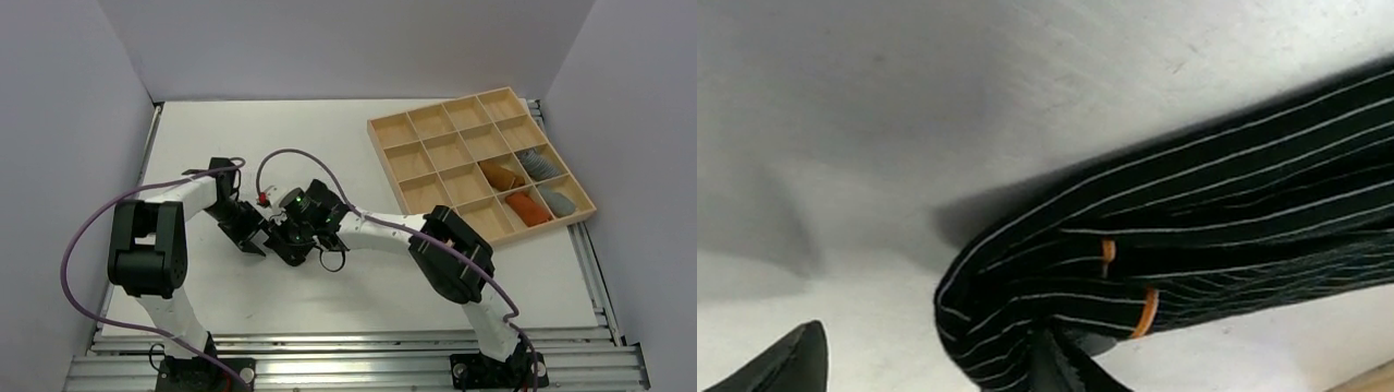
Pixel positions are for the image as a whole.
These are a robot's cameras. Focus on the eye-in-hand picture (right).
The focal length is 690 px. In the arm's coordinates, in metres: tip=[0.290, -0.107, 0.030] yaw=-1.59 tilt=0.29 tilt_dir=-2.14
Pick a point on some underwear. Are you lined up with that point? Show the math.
Underwear: pixel (1238, 215)
Where the gripper would land: (911, 256)
Offset right in the picture ≈ 0.074 m
Offset up in the picture ≈ 0.006 m
Picture right, in the arm's axes = (cos(yaw), sin(yaw)) = (cos(-1.59), sin(-1.59)) = (-0.019, -1.000)
Picture up, in the arm's axes = (-sin(yaw), cos(yaw)) = (1.000, -0.019)
Move = offset right × picture right + offset up × picture up = 0.074 × (-0.019, -1.000) + 0.006 × (1.000, -0.019) = (0.005, -0.074) m
New position = tip + move = (0.290, -0.107) + (0.005, -0.074) = (0.295, -0.181) m
Length of the move = √(0.005² + (-0.074)²) = 0.074 m
Lined up (within 0.02 m)? 0.074 ≥ 0.02, so no
